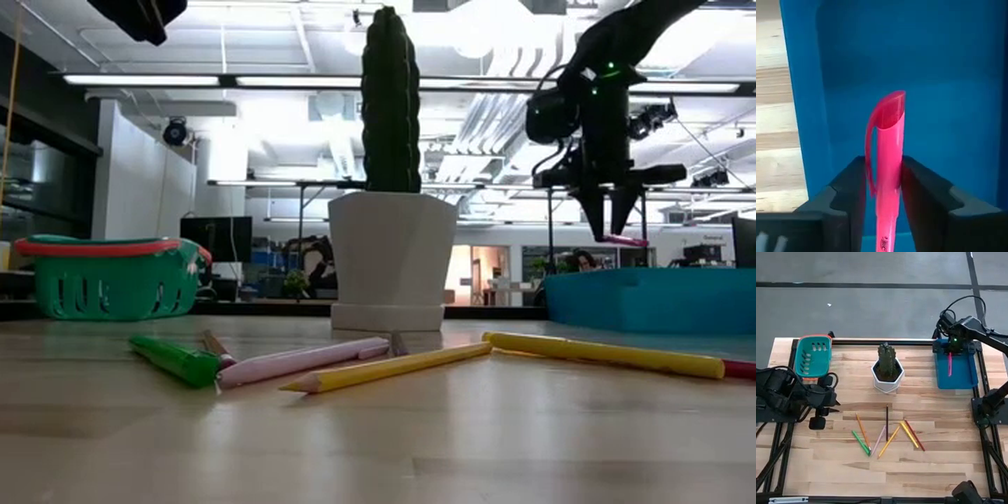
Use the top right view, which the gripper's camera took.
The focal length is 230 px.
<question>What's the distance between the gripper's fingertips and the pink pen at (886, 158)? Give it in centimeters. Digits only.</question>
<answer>1.4</answer>
